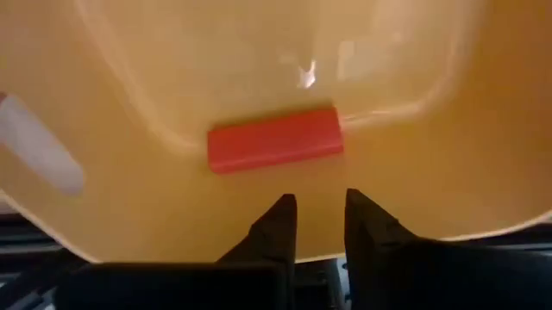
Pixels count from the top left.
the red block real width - 0.029 meters
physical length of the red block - 0.076 meters
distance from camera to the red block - 0.157 meters
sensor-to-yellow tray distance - 0.148 meters
